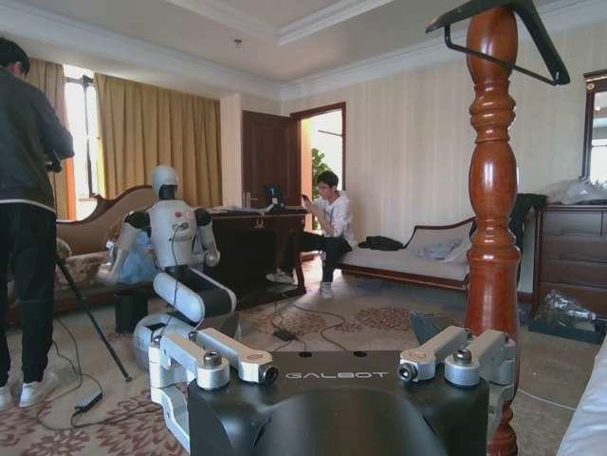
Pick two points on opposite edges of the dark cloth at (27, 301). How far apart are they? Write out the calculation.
Real span ≈ 77.9 cm
Opposite edges: (27, 204), (27, 382)
Span in pixels = 382 - 204 = 178 px
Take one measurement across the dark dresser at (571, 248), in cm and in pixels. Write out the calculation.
Real span ≈ 65.6 cm
Opposite edges: (570, 296), (572, 206)
Span in pixels = sqrt((572 - 570)^2 + (296 - 206)^2) = 90 px
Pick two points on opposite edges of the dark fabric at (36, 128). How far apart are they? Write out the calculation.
Real span ≈ 50.2 cm
Opposite edges: (36, 88), (36, 201)
Span in pixels = 201 - 88 = 113 px
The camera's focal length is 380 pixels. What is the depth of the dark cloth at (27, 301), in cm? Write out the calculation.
Depth = focal length * real span / span in pixels = 380 * 77.9 / 178 = 166.3 cm
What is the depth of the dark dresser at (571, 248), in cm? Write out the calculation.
Depth = focal length * real span / span in pixels = 380 * 65.6 / 90 = 277.0 cm
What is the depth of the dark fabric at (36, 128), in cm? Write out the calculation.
Depth = focal length * real span / span in pixels = 380 * 50.2 / 113 = 168.8 cm
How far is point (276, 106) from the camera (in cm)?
509.7
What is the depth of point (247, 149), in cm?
464.3
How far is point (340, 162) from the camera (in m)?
4.868
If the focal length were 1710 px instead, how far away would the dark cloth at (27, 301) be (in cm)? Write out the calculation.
Depth = focal length * real span / span in pixels = 1710 * 77.9 / 178 = 748.4 cm
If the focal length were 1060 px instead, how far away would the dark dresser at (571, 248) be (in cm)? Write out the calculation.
Depth = focal length * real span / span in pixels = 1060 * 65.6 / 90 = 772.6 cm
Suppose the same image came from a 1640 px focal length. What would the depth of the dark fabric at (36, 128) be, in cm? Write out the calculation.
Depth = focal length * real span / span in pixels = 1640 * 50.2 / 113 = 728.6 cm
